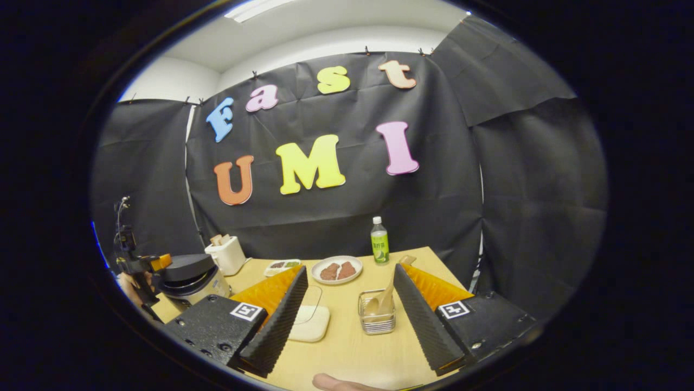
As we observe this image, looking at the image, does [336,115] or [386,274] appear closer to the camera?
[386,274]

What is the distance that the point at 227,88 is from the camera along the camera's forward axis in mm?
868

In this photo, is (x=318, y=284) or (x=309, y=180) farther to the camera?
(x=309, y=180)

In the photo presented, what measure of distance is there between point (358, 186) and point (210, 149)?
3.539ft

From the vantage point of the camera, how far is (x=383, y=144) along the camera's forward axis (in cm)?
82.9

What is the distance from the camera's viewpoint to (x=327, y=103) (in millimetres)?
848

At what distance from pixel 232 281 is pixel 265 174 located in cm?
66.7

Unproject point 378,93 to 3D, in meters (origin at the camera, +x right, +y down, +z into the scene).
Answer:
(0.174, -0.669, 0.807)

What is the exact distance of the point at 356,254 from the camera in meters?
0.88

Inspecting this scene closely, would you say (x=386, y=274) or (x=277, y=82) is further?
(x=277, y=82)

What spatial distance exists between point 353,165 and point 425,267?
622 mm

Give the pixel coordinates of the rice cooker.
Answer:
(190, 274)

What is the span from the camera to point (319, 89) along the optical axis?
84.9cm

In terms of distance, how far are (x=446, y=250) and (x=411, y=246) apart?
217mm

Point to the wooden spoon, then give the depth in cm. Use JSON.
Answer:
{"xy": [387, 296], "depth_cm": 31.1}

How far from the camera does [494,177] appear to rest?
0.64 meters

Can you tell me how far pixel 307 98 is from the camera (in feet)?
2.83

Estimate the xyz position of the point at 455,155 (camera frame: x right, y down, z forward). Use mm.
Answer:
(567, -257, 767)

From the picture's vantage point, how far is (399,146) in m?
0.81

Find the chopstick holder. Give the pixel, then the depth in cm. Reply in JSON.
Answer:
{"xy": [377, 320], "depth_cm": 26.9}
